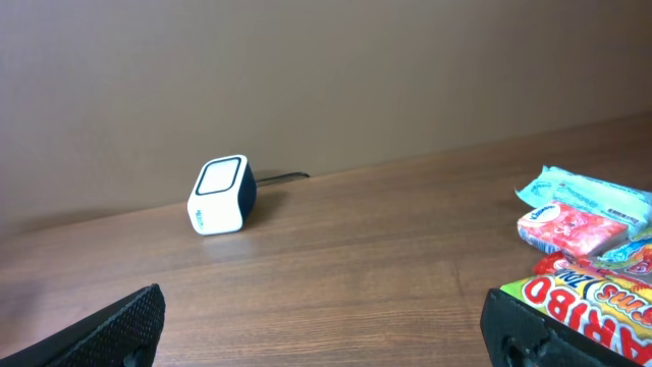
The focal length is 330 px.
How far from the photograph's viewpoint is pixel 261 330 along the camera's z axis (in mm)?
335

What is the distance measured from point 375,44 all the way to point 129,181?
0.559 metres

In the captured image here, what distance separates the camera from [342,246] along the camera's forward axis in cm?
42.9

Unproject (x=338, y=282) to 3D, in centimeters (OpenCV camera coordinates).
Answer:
(1.8, 11.2, 36.9)

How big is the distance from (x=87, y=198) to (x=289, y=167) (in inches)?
18.11

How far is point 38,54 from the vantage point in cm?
58.0

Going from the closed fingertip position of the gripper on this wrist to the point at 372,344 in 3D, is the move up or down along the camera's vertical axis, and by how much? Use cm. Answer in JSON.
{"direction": "down", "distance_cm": 10.8}

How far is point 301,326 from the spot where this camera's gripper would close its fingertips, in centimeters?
25.7

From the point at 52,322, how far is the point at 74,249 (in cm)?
22.4

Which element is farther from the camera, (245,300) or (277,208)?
(277,208)

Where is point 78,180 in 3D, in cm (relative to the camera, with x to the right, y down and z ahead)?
(-51.9, -0.3, 69.6)

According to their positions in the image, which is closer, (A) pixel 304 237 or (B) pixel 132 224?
(A) pixel 304 237

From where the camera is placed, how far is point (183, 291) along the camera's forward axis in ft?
1.392

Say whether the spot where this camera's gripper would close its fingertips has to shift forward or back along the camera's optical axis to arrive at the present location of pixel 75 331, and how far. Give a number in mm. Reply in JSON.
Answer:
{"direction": "back", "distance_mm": 29}

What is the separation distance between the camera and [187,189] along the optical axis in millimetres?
685

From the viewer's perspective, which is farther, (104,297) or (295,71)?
(295,71)

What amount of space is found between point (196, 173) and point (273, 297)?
1.262 ft

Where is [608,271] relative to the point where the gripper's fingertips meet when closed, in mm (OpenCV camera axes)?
(206, 30, 141)

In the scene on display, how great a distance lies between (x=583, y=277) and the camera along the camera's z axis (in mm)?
236

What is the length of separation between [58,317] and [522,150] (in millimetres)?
729

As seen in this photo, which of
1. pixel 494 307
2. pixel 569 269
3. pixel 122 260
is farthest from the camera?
pixel 122 260

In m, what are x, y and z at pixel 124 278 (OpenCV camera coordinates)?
(-0.292, 0.142, 0.484)

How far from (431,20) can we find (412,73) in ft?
0.273

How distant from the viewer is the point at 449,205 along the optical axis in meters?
0.451

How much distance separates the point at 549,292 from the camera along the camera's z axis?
0.791ft

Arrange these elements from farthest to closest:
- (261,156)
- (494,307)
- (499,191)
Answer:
(261,156), (499,191), (494,307)

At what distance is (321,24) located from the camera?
52.7 cm
